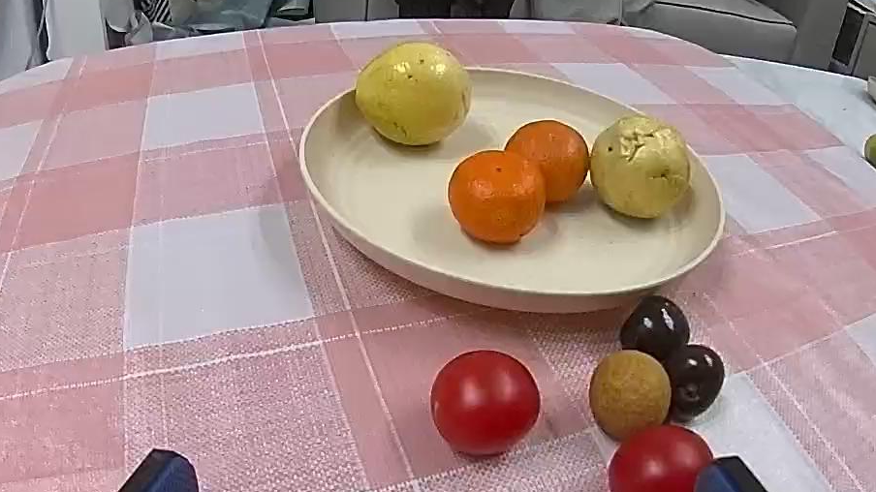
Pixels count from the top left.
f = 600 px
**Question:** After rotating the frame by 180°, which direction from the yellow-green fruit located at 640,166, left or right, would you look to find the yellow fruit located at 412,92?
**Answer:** right

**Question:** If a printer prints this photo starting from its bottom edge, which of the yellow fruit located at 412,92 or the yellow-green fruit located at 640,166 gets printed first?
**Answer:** the yellow-green fruit

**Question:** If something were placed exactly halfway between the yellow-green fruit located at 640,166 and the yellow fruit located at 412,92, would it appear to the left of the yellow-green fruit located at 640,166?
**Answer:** yes

